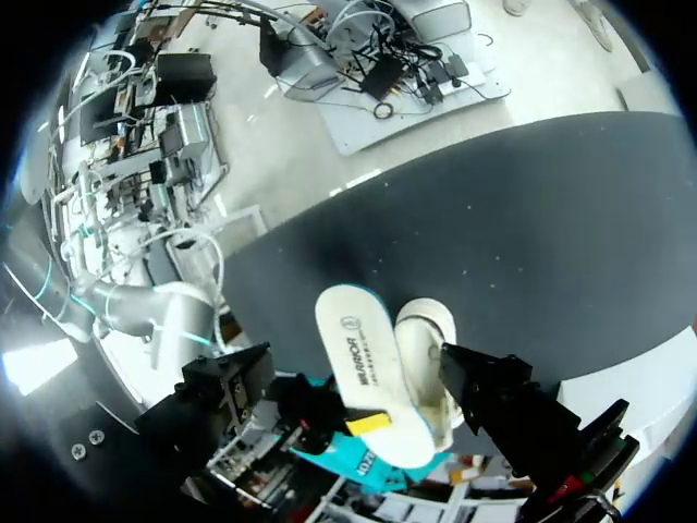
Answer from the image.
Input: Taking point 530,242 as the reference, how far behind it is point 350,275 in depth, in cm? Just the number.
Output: 14.0
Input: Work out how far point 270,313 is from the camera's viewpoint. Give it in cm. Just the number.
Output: 50.3
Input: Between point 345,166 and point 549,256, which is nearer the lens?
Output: point 549,256
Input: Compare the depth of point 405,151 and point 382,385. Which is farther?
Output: point 405,151
